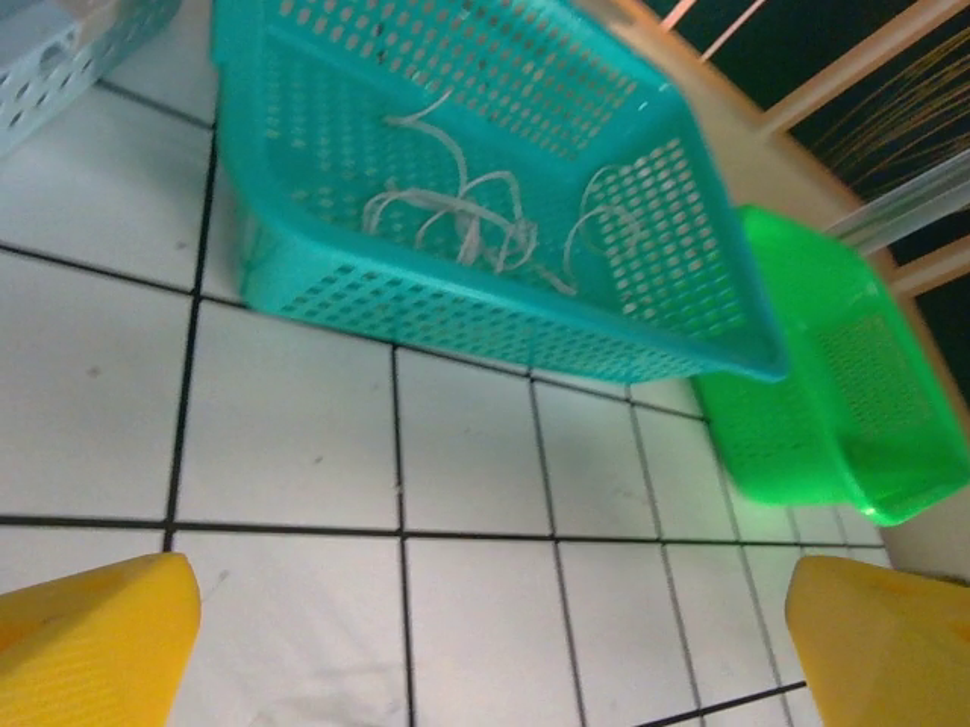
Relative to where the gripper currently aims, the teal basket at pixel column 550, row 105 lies 5 cm to the right and 5 cm up.
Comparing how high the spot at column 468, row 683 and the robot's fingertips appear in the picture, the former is lower.
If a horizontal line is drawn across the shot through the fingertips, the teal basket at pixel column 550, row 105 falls above it.
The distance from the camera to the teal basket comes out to 45 cm.
